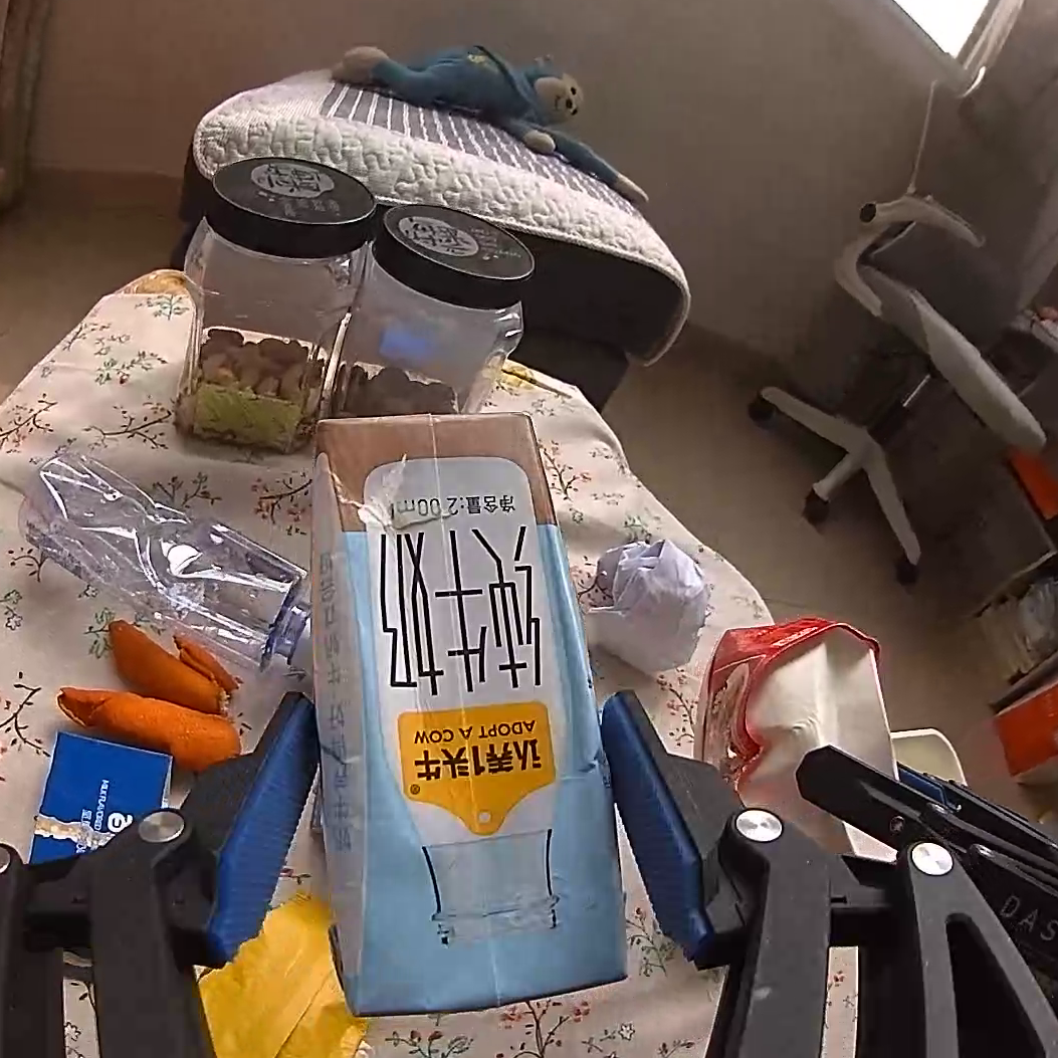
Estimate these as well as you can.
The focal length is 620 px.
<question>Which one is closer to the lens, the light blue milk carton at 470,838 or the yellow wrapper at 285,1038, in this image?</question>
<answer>The light blue milk carton.</answer>
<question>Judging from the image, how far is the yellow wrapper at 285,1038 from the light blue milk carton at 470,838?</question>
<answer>~16.2 centimeters.</answer>
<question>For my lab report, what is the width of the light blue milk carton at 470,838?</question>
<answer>~4.9 centimeters.</answer>
